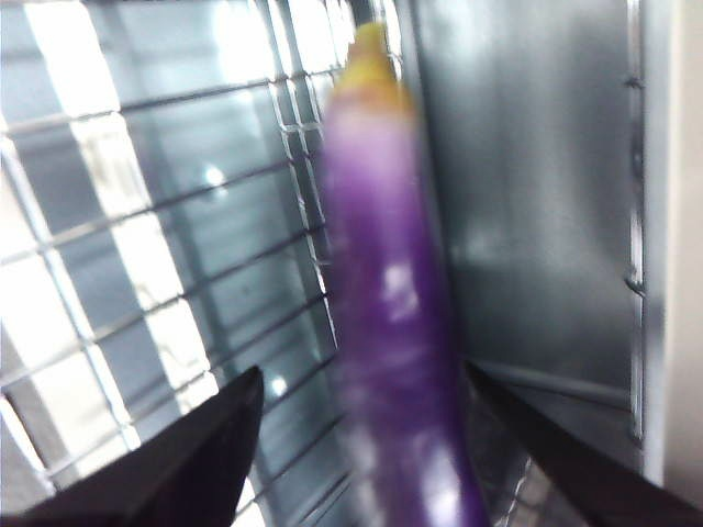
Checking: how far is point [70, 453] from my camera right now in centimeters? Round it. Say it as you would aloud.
Eighteen centimetres
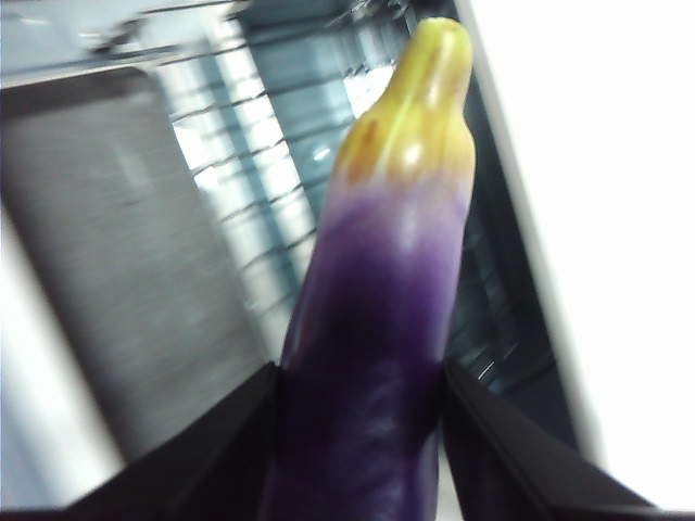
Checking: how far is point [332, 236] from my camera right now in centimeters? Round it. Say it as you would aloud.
Eleven centimetres
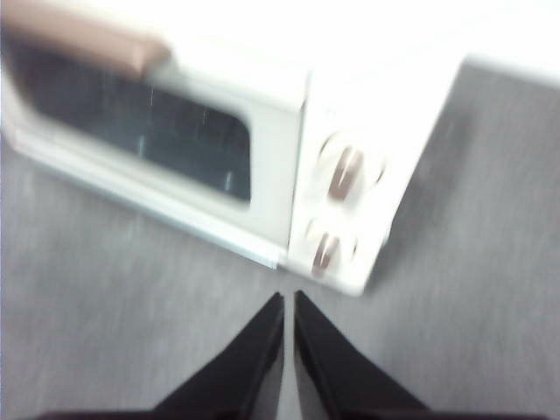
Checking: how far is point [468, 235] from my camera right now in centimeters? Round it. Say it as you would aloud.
Thirty-nine centimetres
